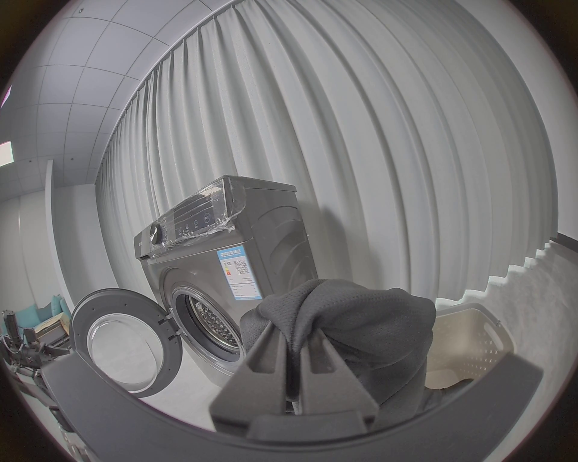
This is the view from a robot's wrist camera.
- Estimate the camera's range to pixel (x=198, y=360). In inches, please. Tell me briefly.
- About 19.9 in.
- Which is the more distant of pixel (x=212, y=276) and pixel (x=156, y=174)? Tell me briefly.
- Farther: pixel (x=156, y=174)
- Give the depth of pixel (x=372, y=139) relative to the camera. In inches, please. Answer in a sentence.
- The camera is 23.4 in from pixel (x=372, y=139).
- How much distance separates the camera from pixel (x=262, y=281), in inches? Tell me briefly.
- 11.1 in.
- how far between pixel (x=368, y=162) and pixel (x=372, y=139)
In inches, please. Tell me briefly.
- Somewhere around 4.4 in.
- Report the point-to-point distance between pixel (x=212, y=276) and pixel (x=156, y=174). In inches, please. Answer in a sentence.
- They're about 53.2 in apart.
- In this picture, how far from the camera is pixel (x=383, y=275), in inches? Answer in a sentence.
- Its depth is about 29.6 in.
- Estimate the distance between the camera and pixel (x=368, y=162). In inches, please. Tell me briefly.
- Around 25.7 in.
